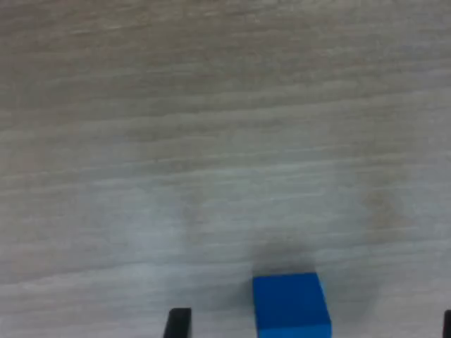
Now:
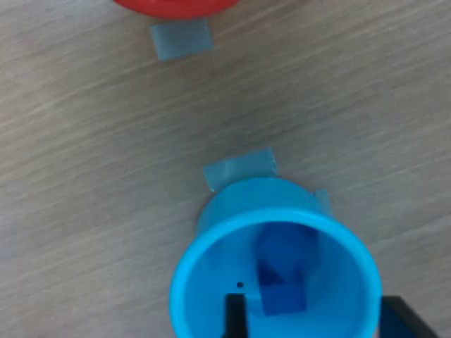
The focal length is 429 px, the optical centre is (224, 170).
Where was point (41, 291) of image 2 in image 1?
out of view
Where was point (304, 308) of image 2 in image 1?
out of view
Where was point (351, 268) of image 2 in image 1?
out of view
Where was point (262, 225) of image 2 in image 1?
out of view
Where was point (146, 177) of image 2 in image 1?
out of view
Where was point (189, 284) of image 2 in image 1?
out of view
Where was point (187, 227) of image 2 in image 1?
out of view
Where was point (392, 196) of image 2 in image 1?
out of view
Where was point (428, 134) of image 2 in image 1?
[11, 146]
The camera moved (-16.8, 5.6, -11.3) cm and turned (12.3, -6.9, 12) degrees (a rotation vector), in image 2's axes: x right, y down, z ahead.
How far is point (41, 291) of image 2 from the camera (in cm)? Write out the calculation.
Same point in image 1: out of view, so can't triangulate
Depth ≈ 28.6 cm
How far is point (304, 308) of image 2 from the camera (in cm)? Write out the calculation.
Same point in image 1: out of view, so can't triangulate
Depth ≈ 25.2 cm
